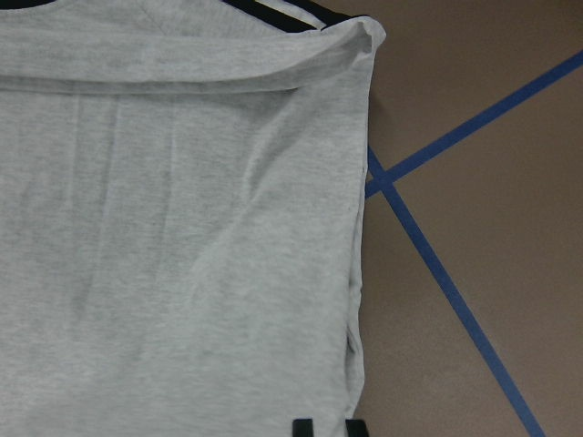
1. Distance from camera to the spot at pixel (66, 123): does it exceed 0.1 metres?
Yes
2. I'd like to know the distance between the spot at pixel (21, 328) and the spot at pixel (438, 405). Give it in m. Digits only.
0.287
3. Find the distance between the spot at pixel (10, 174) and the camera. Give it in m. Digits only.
0.284
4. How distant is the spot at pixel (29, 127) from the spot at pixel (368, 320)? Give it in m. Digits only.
0.269
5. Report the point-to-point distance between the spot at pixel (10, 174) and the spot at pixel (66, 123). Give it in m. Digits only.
0.051
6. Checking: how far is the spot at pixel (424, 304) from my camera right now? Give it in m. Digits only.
0.301
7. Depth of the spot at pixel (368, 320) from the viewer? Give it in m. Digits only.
0.296
